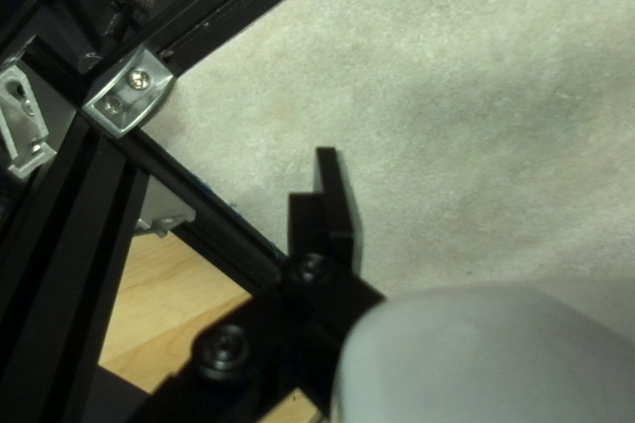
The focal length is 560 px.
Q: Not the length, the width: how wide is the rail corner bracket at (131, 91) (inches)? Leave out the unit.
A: 0.8
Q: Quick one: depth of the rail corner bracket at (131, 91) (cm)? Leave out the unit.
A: 22.7
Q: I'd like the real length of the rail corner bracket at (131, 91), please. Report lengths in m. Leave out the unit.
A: 0.035
